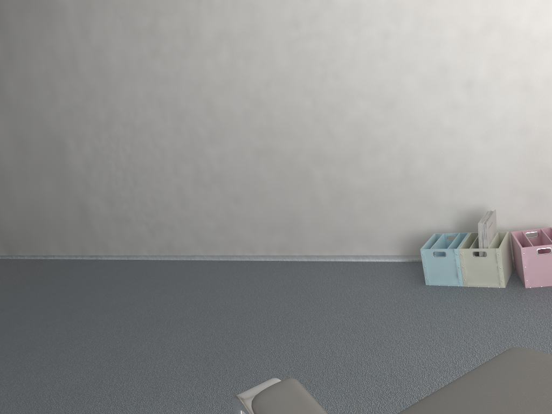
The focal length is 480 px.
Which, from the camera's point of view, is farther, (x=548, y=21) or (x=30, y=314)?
(x=30, y=314)

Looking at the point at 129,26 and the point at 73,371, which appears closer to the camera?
the point at 73,371

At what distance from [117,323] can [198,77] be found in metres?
1.70

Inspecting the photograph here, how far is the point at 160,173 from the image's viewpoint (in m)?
3.80

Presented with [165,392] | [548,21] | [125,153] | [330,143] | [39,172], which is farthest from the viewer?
[39,172]

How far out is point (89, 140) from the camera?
13.7ft

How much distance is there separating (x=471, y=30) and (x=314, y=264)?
1615 millimetres

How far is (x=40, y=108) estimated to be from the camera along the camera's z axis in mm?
4464

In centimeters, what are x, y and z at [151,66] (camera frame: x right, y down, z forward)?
(-92, -104, 353)

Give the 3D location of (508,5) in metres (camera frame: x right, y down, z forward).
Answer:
(1.06, -0.92, 2.18)

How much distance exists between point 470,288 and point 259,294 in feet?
3.79

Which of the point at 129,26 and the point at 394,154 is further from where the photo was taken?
the point at 129,26

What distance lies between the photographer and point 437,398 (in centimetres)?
72

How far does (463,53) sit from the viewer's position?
2.34 m

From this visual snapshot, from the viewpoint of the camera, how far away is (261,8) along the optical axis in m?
2.89

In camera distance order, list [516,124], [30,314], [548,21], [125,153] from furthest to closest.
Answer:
[125,153]
[30,314]
[516,124]
[548,21]

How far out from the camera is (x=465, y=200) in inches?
99.9

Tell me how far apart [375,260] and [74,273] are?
2761 mm

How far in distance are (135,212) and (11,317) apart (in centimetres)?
123

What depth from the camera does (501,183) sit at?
242 centimetres

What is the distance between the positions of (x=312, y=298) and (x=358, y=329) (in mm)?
475

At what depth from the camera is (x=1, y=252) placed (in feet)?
18.9

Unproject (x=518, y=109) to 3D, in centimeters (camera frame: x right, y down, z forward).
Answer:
(116, -47, 228)
